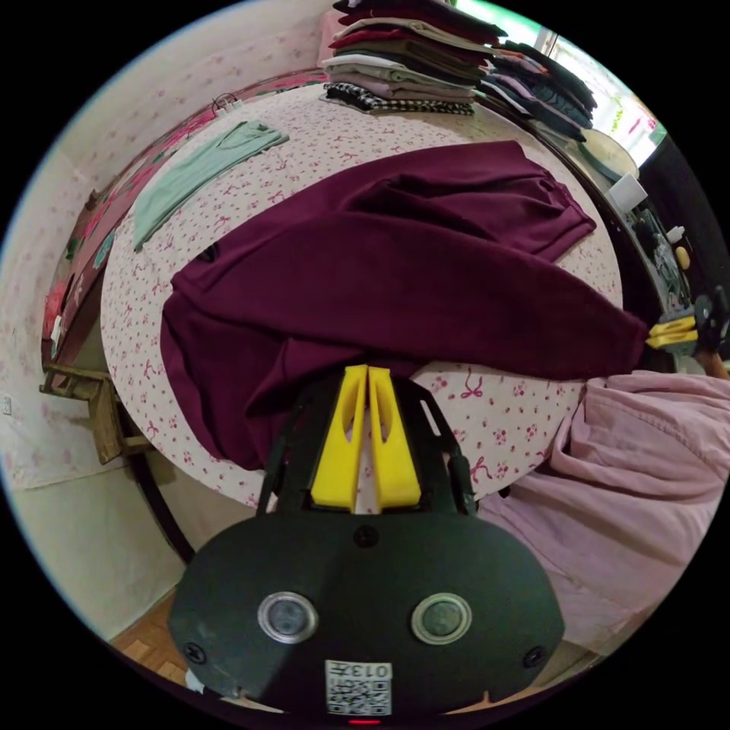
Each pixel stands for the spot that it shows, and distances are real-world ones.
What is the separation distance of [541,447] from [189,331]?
0.401 metres

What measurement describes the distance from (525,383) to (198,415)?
32.8cm

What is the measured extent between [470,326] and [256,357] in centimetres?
19.2

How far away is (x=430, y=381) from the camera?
7.46 inches

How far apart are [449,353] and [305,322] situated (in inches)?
4.93

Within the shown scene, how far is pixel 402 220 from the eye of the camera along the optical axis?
0.169 m

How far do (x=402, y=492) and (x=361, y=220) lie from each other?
0.213 metres

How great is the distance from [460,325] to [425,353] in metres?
0.041

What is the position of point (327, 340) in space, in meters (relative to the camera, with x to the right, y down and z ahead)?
(-0.032, -0.023, 0.168)

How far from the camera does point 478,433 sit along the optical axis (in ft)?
0.605

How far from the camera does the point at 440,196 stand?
18.5 cm

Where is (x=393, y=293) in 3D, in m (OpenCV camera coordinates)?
(0.021, -0.063, 0.172)

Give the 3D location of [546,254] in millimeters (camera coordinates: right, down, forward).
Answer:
(231, -149, 194)

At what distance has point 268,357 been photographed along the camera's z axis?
176mm

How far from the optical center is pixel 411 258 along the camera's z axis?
170 mm

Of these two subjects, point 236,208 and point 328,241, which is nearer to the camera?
point 328,241

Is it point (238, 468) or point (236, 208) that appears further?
point (236, 208)

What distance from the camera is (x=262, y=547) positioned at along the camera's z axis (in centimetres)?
4.0

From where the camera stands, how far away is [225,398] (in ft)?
0.566

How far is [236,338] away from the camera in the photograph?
178 mm
